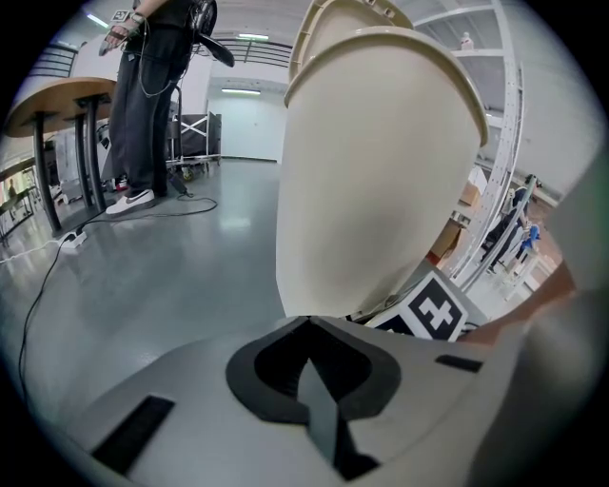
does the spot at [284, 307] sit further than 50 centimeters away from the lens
nope
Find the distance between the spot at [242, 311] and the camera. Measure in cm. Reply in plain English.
The range from the camera to the spot at [242, 311] is 26.0 centimeters.
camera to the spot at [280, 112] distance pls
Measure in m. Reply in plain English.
The z-distance from the camera to the spot at [280, 112] is 3.450 meters.
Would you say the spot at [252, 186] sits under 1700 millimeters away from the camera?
yep
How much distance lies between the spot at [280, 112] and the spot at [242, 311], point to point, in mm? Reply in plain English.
Between the spot at [280, 112] and the spot at [242, 311], the distance is 5289 millimeters.
